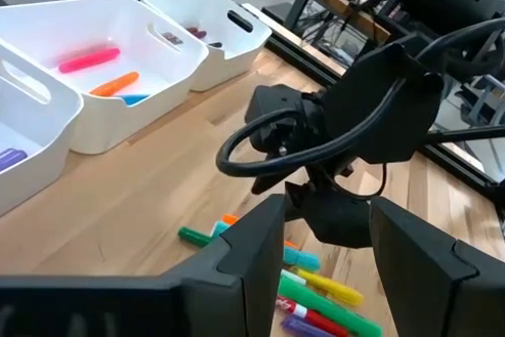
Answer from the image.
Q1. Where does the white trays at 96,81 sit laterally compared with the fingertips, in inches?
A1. 10 inches to the left

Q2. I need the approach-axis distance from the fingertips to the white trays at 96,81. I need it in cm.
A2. about 31 centimeters

